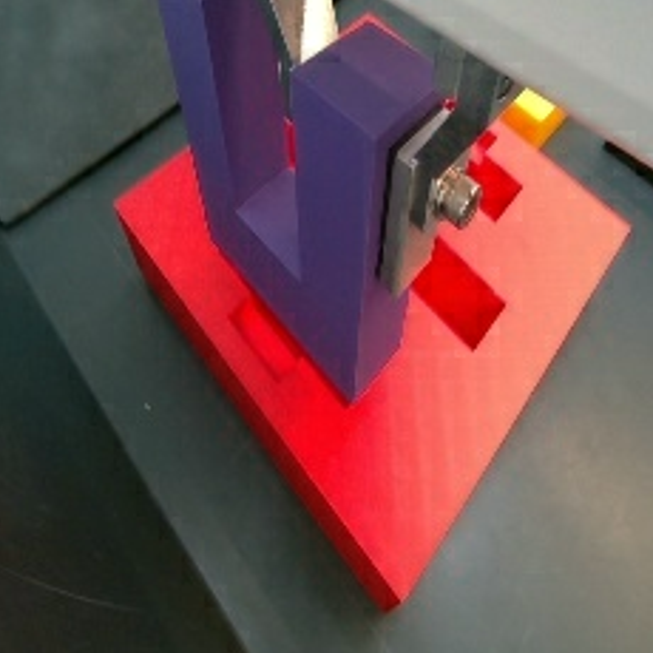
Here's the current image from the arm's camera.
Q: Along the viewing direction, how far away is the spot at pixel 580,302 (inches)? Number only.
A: 9.9
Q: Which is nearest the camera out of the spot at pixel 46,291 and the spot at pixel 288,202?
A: spot at pixel 288,202
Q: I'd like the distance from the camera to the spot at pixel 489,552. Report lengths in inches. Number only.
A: 9.8
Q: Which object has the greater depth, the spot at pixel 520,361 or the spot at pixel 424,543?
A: spot at pixel 520,361
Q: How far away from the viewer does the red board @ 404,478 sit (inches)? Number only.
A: 8.2
